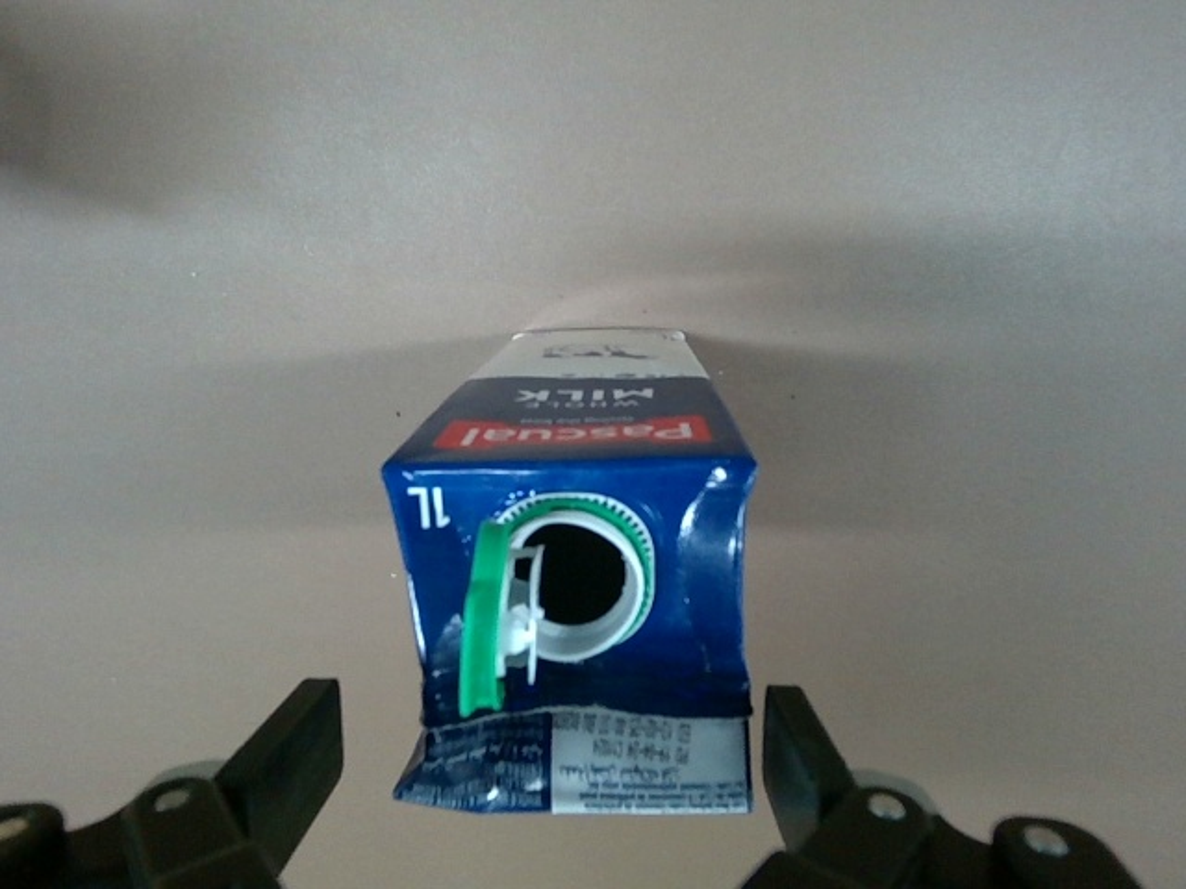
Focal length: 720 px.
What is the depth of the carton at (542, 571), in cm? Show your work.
Physical size ≈ 6.5 cm
Edge pixels: (406, 571), (744, 571)
Size in pixels = 744 − 406 = 338 px
Depth = focal length × physical size ÷ size in pixels = 720 × 6.5 ÷ 338 = 13.8 cm
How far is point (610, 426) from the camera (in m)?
0.156
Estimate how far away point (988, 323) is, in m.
0.310
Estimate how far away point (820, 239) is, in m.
0.301
